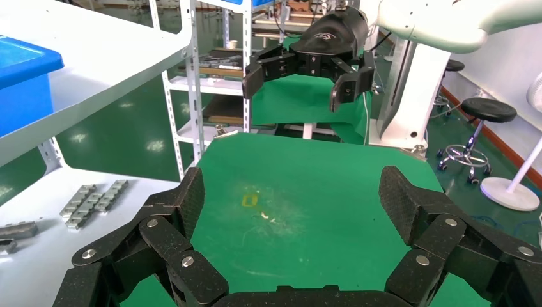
Looking through the camera, point (225, 194) is about 0.61 meters away.
Looking through the camera, point (516, 126) is about 2.36 meters away.
Looking through the camera, point (294, 260) is about 0.48 meters away.
Looking through the camera, point (91, 162) is about 2.04 meters away.
Looking through the camera, point (97, 142) is about 2.25 meters away.
